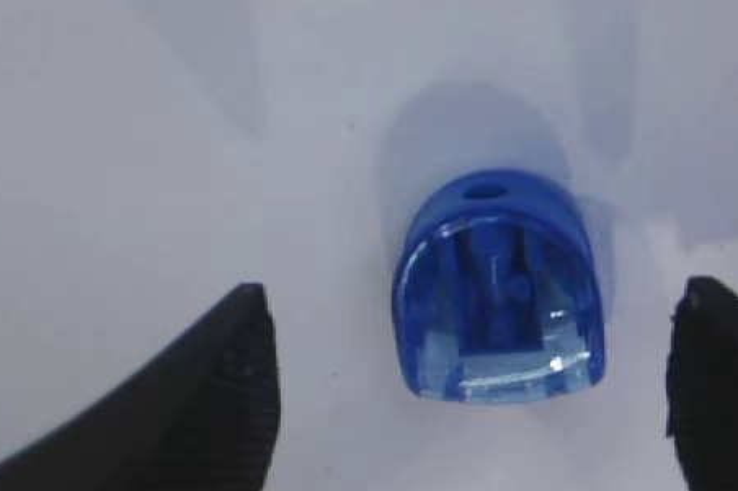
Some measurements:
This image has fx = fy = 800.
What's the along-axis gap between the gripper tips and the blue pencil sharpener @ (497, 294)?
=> approximately 1.3 centimetres
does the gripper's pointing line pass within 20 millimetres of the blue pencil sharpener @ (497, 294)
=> yes
